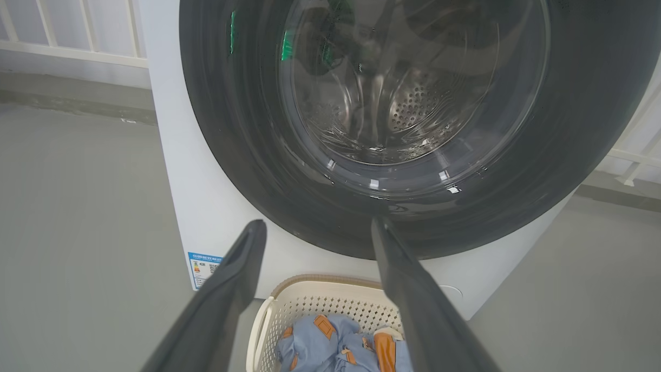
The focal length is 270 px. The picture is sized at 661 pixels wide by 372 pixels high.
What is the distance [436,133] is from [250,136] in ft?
0.791

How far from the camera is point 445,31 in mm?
288

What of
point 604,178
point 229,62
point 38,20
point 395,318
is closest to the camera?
point 229,62

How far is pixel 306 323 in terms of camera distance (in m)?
0.438

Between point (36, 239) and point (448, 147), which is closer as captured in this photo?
point (448, 147)

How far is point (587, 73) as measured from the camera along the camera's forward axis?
0.836 feet

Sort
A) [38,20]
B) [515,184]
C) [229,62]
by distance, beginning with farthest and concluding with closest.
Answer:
[38,20] > [515,184] > [229,62]

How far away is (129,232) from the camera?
61.8 cm

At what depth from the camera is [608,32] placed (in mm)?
229

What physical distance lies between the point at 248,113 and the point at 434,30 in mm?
224

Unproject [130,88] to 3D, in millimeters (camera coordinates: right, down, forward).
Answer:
(-872, -425, 1119)

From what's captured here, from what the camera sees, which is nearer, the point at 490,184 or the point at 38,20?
the point at 490,184

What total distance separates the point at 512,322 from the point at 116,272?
850mm

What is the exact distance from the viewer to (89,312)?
0.460 meters

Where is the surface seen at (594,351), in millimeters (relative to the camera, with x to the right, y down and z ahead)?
(572, 360, 568)

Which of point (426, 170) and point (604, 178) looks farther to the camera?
point (604, 178)

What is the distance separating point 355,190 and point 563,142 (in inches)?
9.65

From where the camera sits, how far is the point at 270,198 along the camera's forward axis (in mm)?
349

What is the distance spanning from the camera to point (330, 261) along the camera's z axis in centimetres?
45.8

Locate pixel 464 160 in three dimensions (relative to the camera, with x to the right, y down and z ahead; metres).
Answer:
(0.177, -0.035, 0.359)

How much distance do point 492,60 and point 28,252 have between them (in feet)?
2.920

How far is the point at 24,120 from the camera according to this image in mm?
923

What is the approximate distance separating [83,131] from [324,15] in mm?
1121
